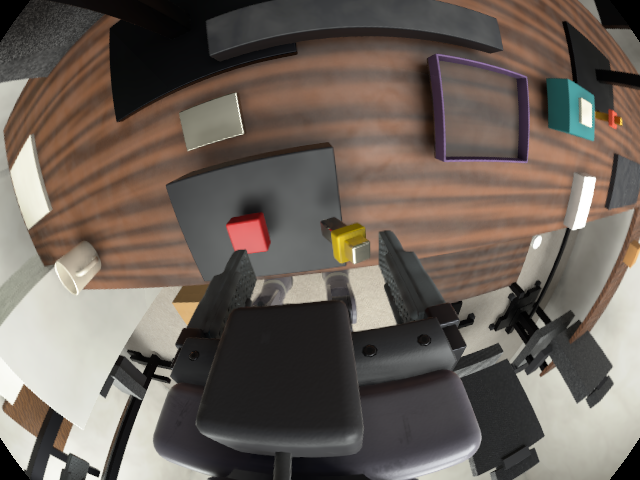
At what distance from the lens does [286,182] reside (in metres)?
0.20

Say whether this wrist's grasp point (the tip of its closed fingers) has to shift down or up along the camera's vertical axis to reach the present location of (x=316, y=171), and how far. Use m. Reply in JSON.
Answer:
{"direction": "up", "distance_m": 0.074}

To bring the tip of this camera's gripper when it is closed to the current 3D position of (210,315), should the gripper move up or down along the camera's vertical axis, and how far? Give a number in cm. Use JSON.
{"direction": "down", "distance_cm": 2.5}

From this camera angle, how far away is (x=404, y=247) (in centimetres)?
33.4

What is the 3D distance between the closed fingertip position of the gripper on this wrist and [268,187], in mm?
89

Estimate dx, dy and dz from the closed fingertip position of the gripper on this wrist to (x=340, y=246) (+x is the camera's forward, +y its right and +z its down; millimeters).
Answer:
(1, 19, -7)

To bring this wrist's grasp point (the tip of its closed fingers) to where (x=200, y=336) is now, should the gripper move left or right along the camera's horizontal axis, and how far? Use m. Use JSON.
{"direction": "left", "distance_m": 0.049}

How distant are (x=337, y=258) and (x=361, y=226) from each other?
2.9 centimetres

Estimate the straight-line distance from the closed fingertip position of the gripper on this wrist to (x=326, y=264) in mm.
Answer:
93

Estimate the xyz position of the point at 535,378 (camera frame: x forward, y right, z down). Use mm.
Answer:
(1604, 2860, 1838)

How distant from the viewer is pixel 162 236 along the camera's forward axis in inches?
12.45

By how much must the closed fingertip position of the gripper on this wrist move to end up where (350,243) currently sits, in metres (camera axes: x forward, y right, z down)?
(-0.005, 0.025, -0.010)

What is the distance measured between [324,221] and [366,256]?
0.170 feet

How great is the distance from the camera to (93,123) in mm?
208

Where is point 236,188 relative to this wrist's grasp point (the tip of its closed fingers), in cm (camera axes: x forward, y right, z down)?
(4.7, -7.6, -6.2)

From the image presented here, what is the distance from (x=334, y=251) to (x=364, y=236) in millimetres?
25

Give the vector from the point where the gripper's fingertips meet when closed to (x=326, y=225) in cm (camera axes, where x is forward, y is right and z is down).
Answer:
(2.5, 1.0, -2.4)

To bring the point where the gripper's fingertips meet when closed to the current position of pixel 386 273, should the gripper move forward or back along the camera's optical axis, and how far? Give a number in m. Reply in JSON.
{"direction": "back", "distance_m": 0.020}

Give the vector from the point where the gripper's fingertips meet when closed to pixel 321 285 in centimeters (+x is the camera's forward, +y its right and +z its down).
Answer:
(115.9, 1.3, 25.6)

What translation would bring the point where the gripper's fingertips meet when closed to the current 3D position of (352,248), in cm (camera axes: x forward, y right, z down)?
(-0.9, 2.6, -0.6)
